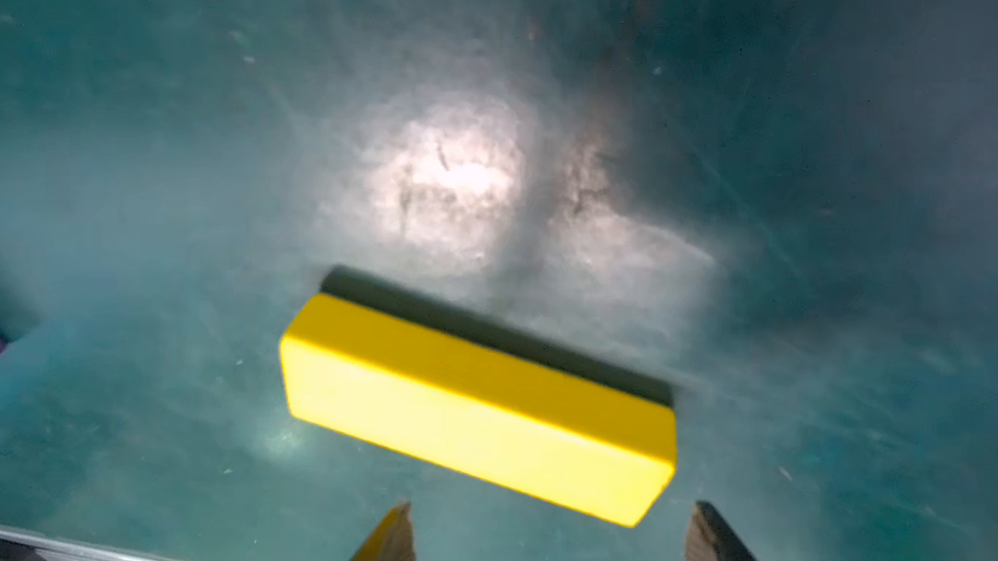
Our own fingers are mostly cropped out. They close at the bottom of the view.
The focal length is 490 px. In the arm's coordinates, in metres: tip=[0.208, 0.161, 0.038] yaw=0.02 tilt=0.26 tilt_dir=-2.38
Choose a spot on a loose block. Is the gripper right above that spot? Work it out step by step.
Loose block: pixel (474, 410)
Going straight down, the gripper lands at: (556, 459)
Error right in the image ~ -0.018 m
Error up in the image ~ 0.010 m
Image right, in the arm's axes = (cos(yaw), sin(yaw)) = (cos(0.02), sin(0.02)) = (1.000, 0.020)
Image up, in the arm's axes = (-sin(yaw), cos(yaw)) = (-0.020, 1.000)
Move = error right * image right + error up * image up = -0.018 * (1.000, 0.020) + 0.010 * (-0.020, 1.000) = (-0.018, 0.010) m
Target = tip + move = (0.208, 0.161) + (-0.018, 0.010) = (0.190, 0.171) m
Length of the move = sqrt((-0.018)**2 + 0.010**2) = 0.021 m
Lined up (within 0.02 m)? 0.021 >= 0.02, so no
